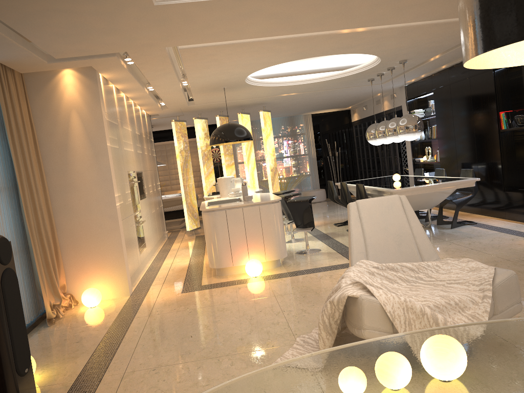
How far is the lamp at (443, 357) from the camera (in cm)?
149.0
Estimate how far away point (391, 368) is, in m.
1.417
